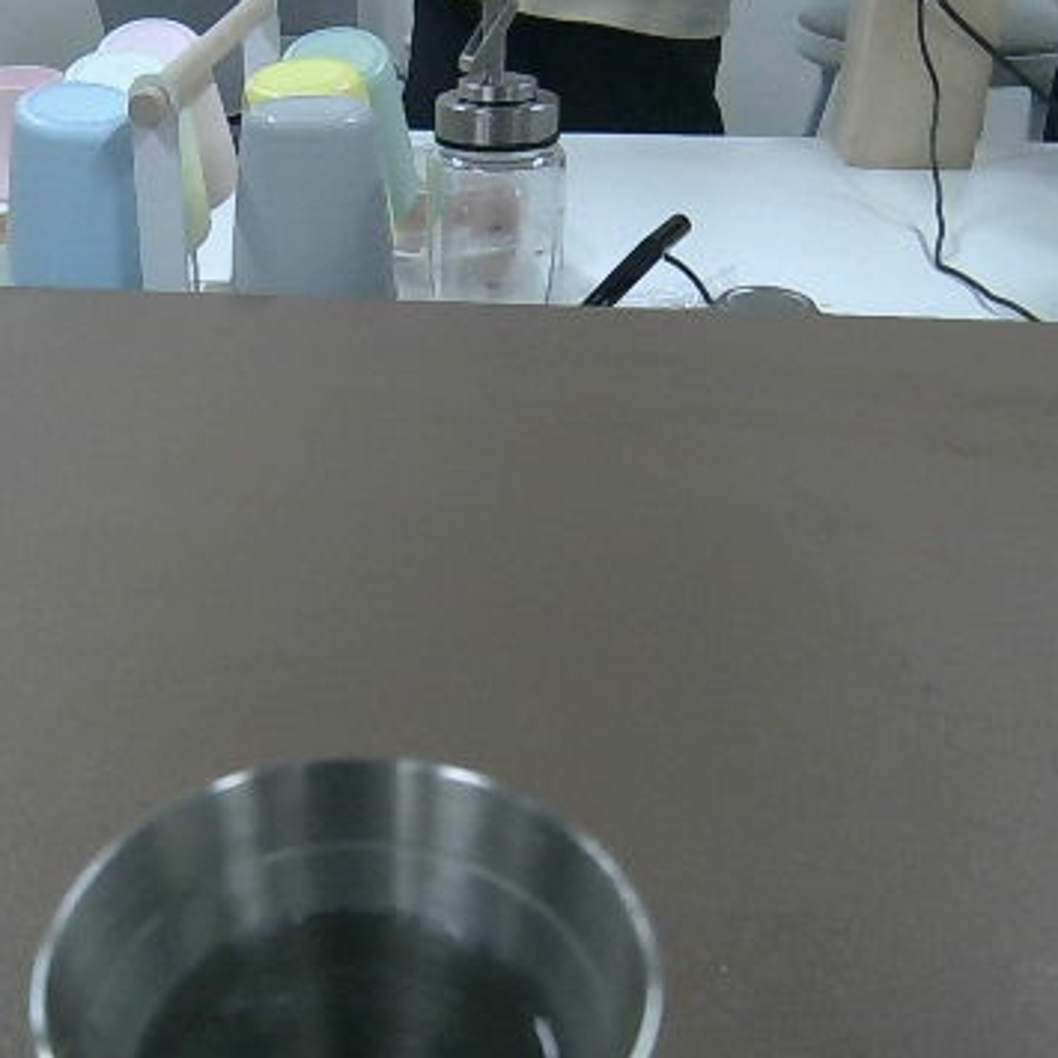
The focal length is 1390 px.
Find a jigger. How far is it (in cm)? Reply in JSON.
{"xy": [350, 999], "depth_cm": 12.5}
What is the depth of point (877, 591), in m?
0.361
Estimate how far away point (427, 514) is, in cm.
39.8
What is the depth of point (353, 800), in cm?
12.4
